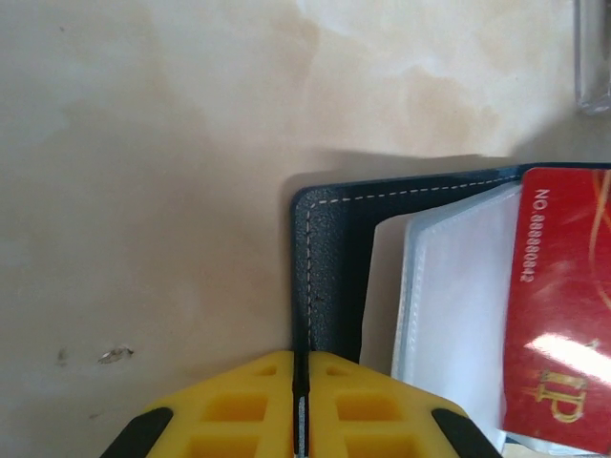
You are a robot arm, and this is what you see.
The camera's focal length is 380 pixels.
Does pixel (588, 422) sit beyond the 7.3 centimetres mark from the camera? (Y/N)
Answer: Y.
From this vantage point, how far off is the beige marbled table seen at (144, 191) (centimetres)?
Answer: ~6.9 centimetres.
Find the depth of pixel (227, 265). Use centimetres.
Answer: ~8.0 centimetres.
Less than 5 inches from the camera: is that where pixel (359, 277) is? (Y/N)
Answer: Y.
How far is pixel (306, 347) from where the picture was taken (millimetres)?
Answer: ~91 millimetres.
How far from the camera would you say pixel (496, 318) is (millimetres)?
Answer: ~105 millimetres.
